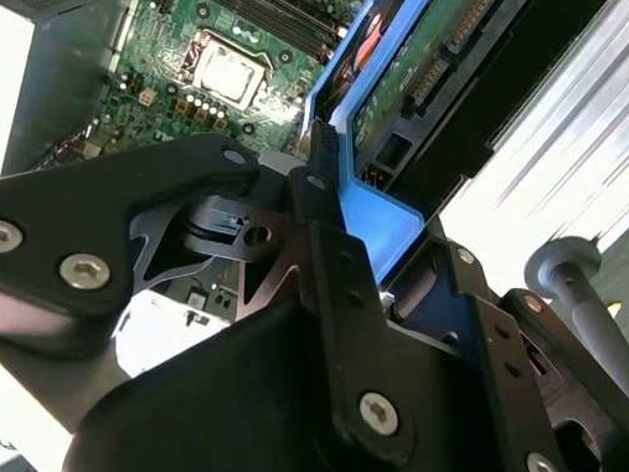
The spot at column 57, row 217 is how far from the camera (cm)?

That's 7 centimetres.

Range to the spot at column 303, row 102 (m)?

The camera is 0.43 metres from the spot at column 303, row 102.

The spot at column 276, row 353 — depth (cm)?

The camera is 7 centimetres from the spot at column 276, row 353.

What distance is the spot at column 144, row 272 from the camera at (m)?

I'd estimate 0.10 metres.

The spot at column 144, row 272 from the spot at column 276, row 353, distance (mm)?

Roughly 37 millimetres.

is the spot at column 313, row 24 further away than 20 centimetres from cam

yes

